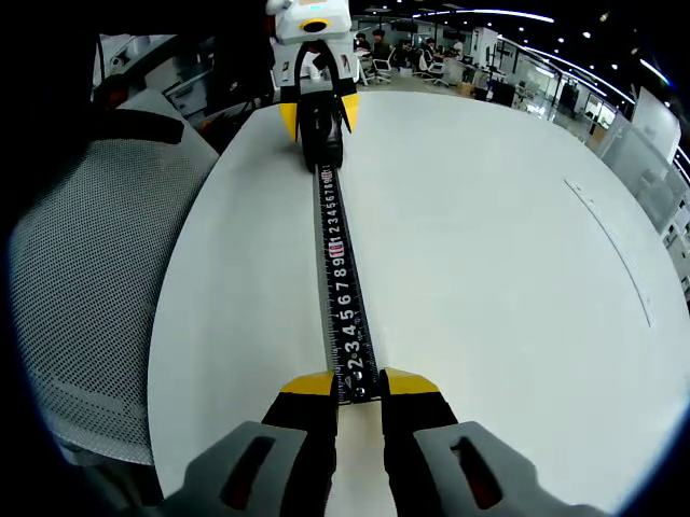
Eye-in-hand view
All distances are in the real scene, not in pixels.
Report the point-to-point distance between the point at (x=536, y=175) and the point at (x=427, y=297).
=> 31.1cm
From the viewpoint of this shot, is the point at (x=427, y=297) under 28cm away?
=> Yep
I'd like to know which is nearer the camera: the point at (x=536, y=175) or the point at (x=253, y=247).
=> The point at (x=253, y=247)
camera to the point at (x=344, y=198) distance pls
=> 21.9cm
Which is farther away in this picture, the point at (x=406, y=85) or the point at (x=475, y=419)?
=> The point at (x=406, y=85)
What's the distance from my viewpoint to the point at (x=271, y=228)?
=> 20.0cm
What's the 3D distance the point at (x=475, y=419) to the point at (x=406, y=85)?
=> 448.6cm
Please compute the straight-line distance between the point at (x=344, y=198) and the point at (x=271, y=228).
=> 7.7cm
